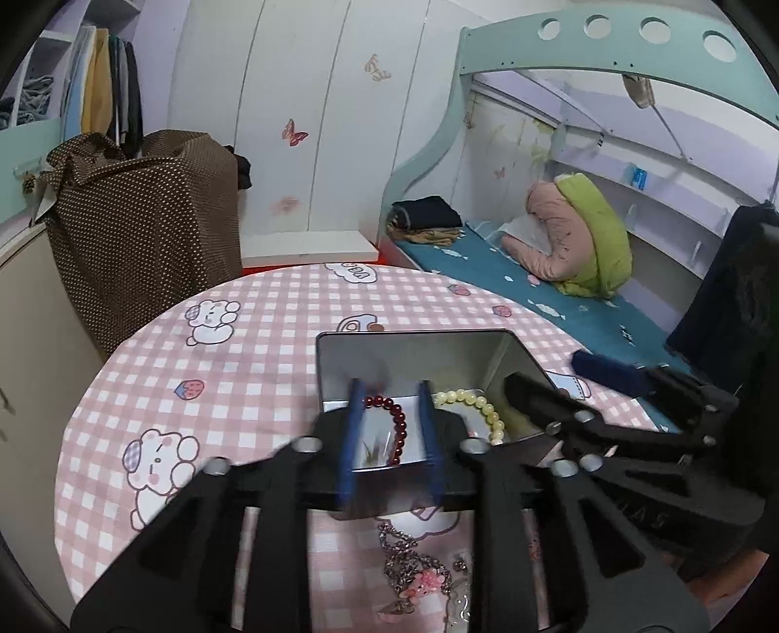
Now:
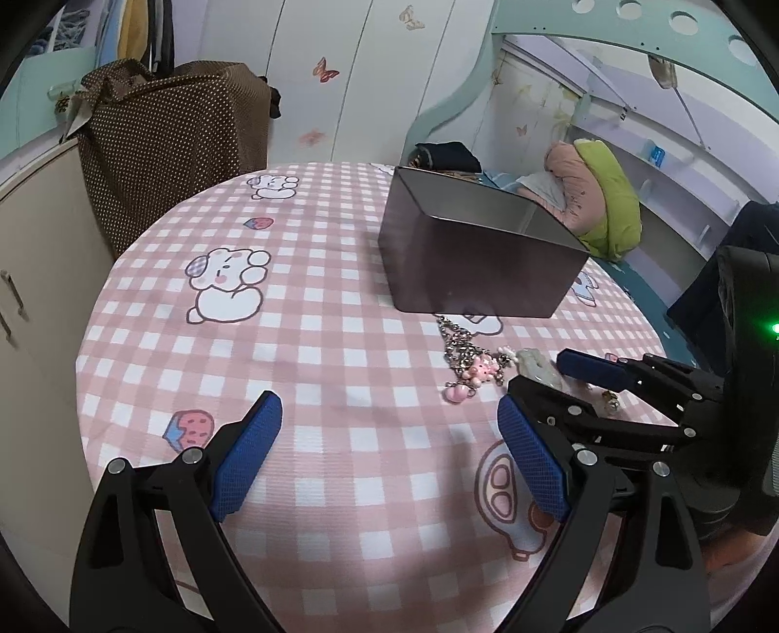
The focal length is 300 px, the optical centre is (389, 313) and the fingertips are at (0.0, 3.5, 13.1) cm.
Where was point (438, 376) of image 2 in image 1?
[374, 595]
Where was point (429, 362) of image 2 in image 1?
[365, 581]
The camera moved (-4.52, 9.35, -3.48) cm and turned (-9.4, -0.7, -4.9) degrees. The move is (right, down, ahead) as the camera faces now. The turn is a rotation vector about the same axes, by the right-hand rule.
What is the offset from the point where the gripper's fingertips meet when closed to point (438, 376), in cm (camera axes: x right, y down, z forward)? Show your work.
Same point in image 1: (374, 595)
Lens distortion: too large to triangulate
Estimated depth ≈ 16.0 cm
Right of the camera = (x − centre x) × depth ÷ focal length = (438 − 389) × 16.0 ÷ 300 = 2.6 cm
Down from the camera = (y − centre y) × depth ÷ focal length = (376 − 313) × 16.0 ÷ 300 = 3.4 cm
From the fingertips = (right, down, depth) − fingertips = (2.6, 3.4, 16.0) − (0.0, 3.5, 13.1) = (2.6, -0.1, 2.9) cm
Between the fingers? no
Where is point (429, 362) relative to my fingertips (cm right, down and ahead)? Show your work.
Same point in image 1: (365, 581)
Lens distortion: too large to triangulate
Estimated depth ≈ 16.7 cm
Right of the camera = (x − centre x) × depth ÷ focal length = (429 − 389) × 16.7 ÷ 300 = 2.2 cm
Down from the camera = (y − centre y) × depth ÷ focal length = (362 − 313) × 16.7 ÷ 300 = 2.7 cm
From the fingertips = (right, down, depth) − fingertips = (2.2, 2.7, 16.7) − (0.0, 3.5, 13.1) = (2.2, -0.8, 3.6) cm
Between the fingers? no
